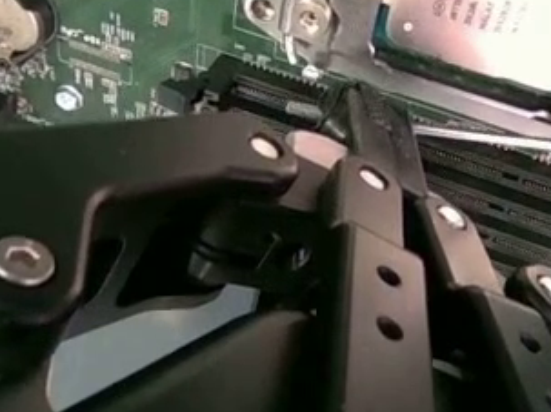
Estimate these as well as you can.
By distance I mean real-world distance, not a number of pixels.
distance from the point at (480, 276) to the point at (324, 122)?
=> 0.057 m
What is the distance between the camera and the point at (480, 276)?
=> 0.115 m
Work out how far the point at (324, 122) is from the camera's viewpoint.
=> 0.158 m
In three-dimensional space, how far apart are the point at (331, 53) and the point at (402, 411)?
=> 0.099 m
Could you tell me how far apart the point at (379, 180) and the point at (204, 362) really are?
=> 0.054 m
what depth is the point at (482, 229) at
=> 0.181 m
